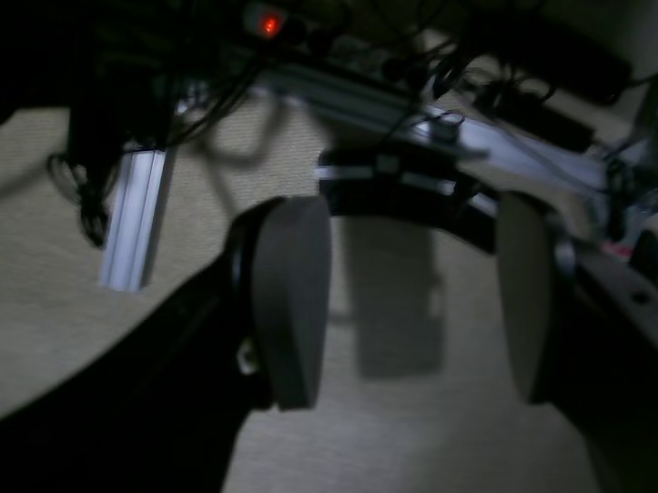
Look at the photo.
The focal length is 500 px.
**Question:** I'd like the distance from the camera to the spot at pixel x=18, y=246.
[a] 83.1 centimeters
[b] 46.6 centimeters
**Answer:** [b]

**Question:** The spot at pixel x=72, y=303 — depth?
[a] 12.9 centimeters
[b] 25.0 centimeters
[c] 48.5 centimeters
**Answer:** [c]

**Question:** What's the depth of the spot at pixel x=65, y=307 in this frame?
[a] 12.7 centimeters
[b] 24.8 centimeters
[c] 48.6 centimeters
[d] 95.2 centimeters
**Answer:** [c]

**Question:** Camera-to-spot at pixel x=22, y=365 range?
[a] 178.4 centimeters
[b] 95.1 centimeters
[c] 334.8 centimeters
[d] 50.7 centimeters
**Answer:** [d]

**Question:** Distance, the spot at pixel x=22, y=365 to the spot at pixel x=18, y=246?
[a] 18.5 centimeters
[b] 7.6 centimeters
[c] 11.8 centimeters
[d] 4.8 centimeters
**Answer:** [c]

